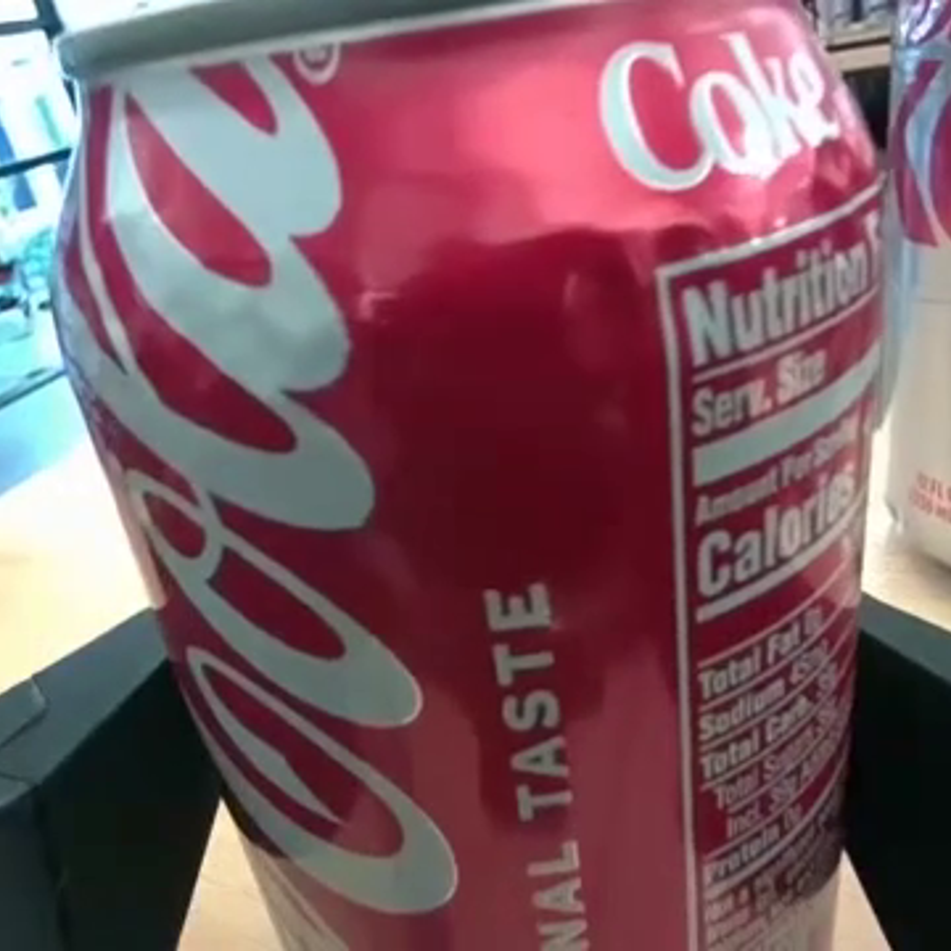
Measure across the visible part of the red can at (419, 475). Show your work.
Actual size ≈ 5.1 cm
Edge pixels: (112, 475), (865, 475)
Apparent size = 865 − 112 = 753 px
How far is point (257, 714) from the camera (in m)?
0.060
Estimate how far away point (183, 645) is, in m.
0.063
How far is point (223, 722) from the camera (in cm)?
6.4
